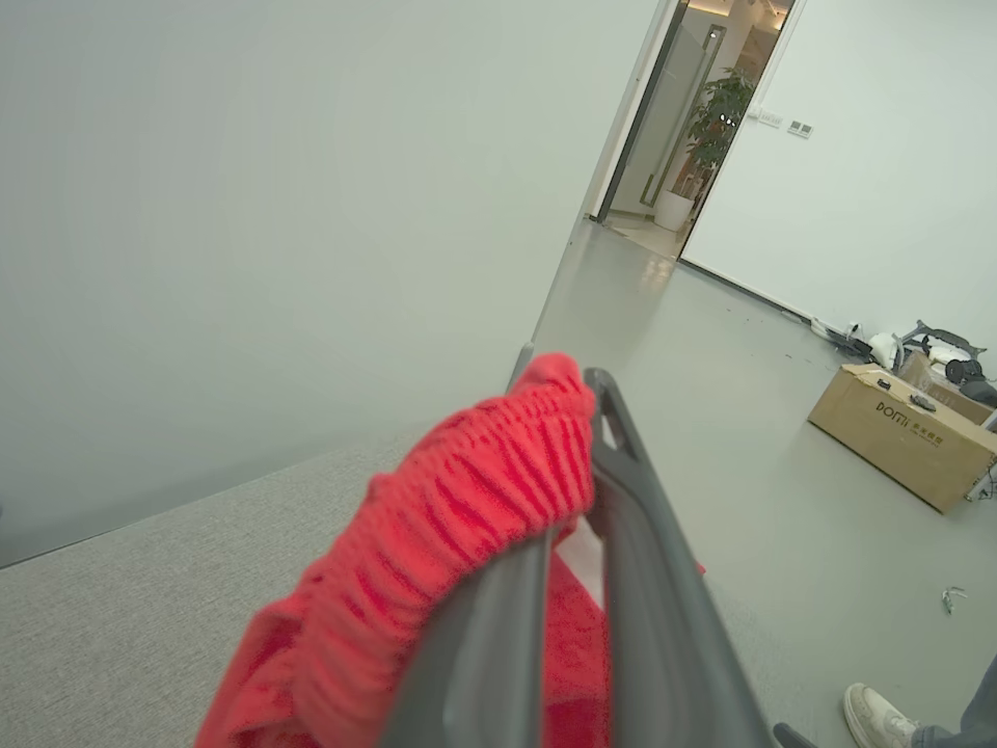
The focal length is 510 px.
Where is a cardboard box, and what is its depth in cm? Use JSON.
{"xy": [901, 431], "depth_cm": 181.3}
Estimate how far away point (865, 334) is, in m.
3.567
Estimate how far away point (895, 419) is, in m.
1.824
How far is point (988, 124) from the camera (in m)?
2.970
